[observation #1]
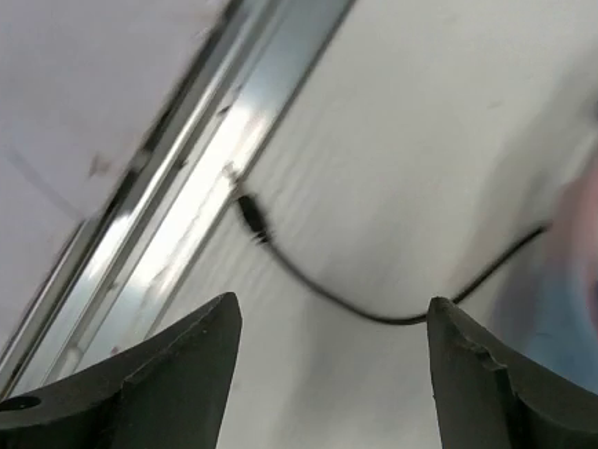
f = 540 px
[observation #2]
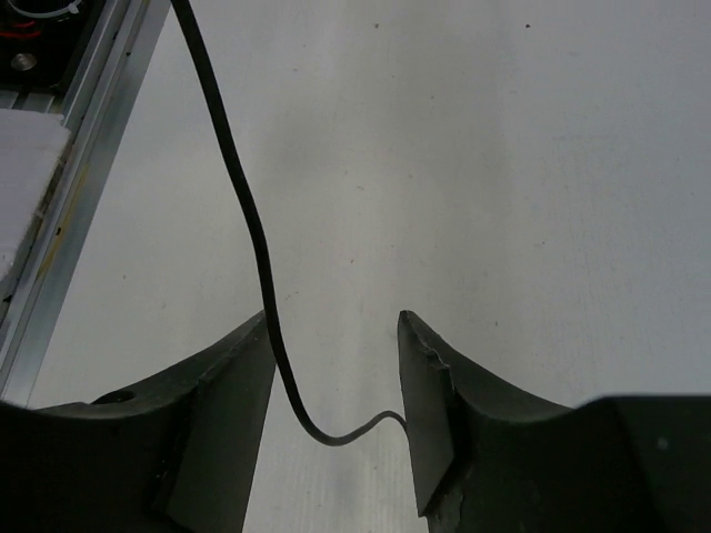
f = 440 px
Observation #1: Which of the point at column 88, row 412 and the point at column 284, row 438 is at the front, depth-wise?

point at column 88, row 412

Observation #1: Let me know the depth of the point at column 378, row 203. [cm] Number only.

21.5

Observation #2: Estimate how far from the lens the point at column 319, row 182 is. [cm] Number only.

35.9

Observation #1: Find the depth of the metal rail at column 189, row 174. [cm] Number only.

22.7

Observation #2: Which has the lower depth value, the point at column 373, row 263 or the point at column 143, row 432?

point at column 143, row 432

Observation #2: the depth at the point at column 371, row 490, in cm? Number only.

27.0

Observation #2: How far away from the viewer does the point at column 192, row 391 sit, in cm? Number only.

7.8

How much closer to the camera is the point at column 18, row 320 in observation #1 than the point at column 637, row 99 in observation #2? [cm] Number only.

19.9

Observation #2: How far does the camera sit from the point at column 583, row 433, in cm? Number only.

4.0

